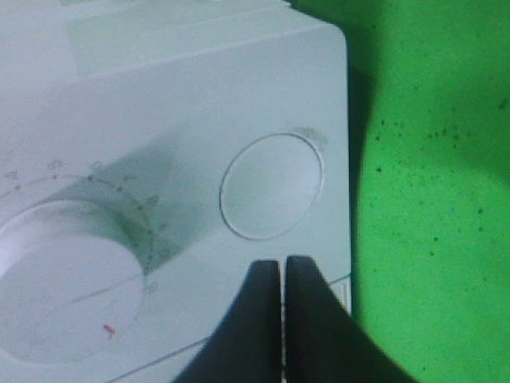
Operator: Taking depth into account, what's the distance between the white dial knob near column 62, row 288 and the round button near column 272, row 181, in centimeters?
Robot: 6.4 cm
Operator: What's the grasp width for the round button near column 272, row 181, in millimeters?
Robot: 34 mm
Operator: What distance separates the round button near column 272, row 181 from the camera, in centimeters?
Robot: 16.1 cm
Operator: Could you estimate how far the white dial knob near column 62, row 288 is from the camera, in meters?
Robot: 0.128 m
